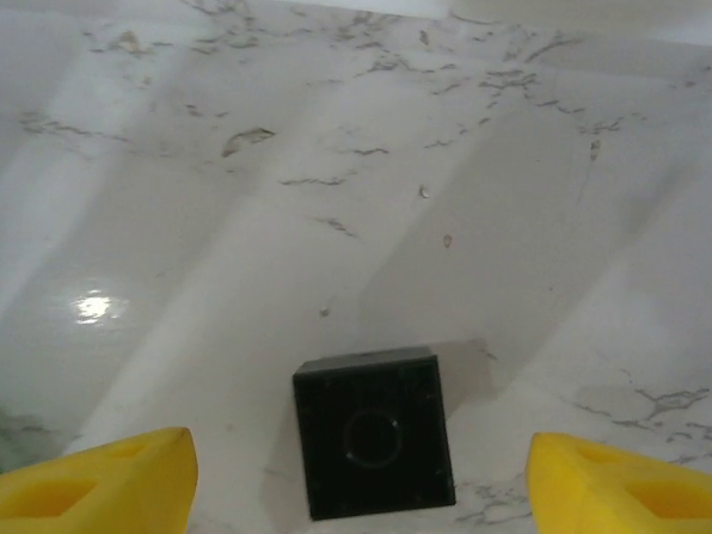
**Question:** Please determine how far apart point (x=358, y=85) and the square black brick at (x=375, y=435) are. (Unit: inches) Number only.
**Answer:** 3.4

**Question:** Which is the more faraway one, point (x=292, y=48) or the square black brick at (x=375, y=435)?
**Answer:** point (x=292, y=48)

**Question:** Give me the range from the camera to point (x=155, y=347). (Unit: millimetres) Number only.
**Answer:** 125

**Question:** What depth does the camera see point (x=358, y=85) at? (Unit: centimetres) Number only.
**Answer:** 12.4

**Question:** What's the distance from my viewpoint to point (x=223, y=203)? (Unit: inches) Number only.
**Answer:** 4.9

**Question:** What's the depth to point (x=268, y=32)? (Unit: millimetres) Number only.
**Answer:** 126

